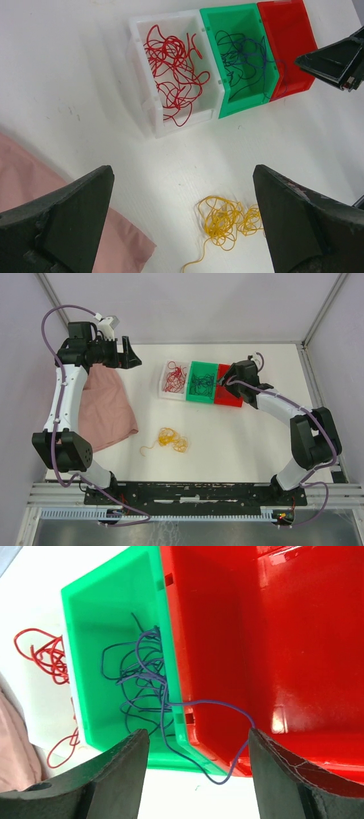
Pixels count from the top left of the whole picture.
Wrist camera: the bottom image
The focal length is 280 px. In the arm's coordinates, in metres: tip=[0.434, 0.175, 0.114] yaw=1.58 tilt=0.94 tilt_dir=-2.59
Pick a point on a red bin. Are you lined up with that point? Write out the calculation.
Red bin: at (314, 643)
Where the gripper would land, going straight down: (267, 710)
Error right in the picture ≈ 0.035 m
Error up in the picture ≈ 0.053 m
Picture right, in the arm's axes = (cos(yaw), sin(yaw)) = (cos(1.58), sin(1.58)) = (-0.009, 1.000)
Picture up, in the arm's axes = (-sin(yaw), cos(yaw)) = (-1.000, -0.009)
Move = error right * picture right + error up * picture up = 0.035 * (-0.009, 1.000) + 0.053 * (-1.000, -0.009) = (-0.053, 0.035) m
New position = tip + move = (0.434, 0.175) + (-0.053, 0.035) = (0.381, 0.210) m
Length of the move = sqrt((-0.053)^2 + 0.035^2) = 0.064 m
Lined up (within 0.02 m)? 0.064 >= 0.02, so no
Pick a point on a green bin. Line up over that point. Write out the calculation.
Green bin: at (95, 610)
Where the gripper would land, going straight down: (267, 710)
Error right in the picture ≈ -0.144 m
Error up in the picture ≈ 0.087 m
Picture right, in the arm's axes = (cos(yaw), sin(yaw)) = (cos(1.58), sin(1.58)) = (-0.009, 1.000)
Picture up, in the arm's axes = (-sin(yaw), cos(yaw)) = (-1.000, -0.009)
Move = error right * picture right + error up * picture up = -0.144 * (-0.009, 1.000) + 0.087 * (-1.000, -0.009) = (-0.086, -0.145) m
New position = tip + move = (0.434, 0.175) + (-0.086, -0.145) = (0.348, 0.030) m
Length of the move = sqrt((-0.086)^2 + (-0.145)^2) = 0.169 m
Lined up before the move (within 0.02 m)? 0.169 >= 0.02, so no
